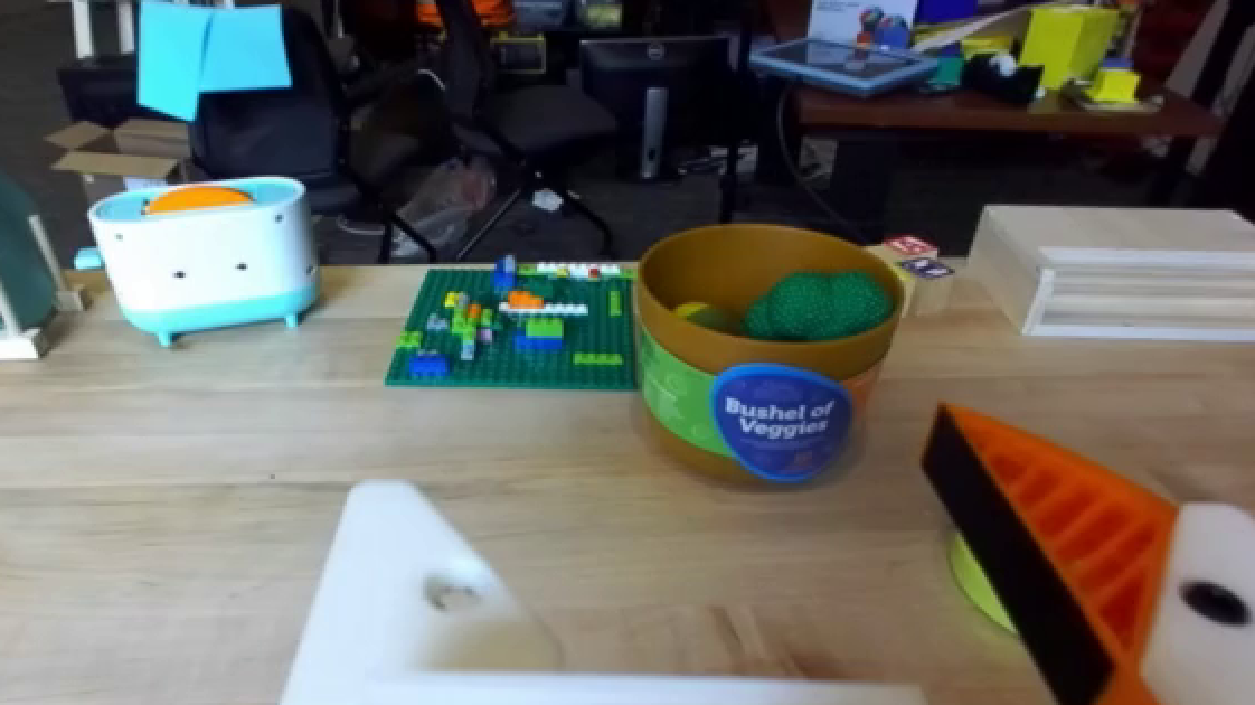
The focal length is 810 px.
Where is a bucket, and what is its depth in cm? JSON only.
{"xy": [752, 401], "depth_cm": 40.4}
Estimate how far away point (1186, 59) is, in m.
2.762
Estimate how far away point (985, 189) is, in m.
2.982
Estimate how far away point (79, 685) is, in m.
0.348
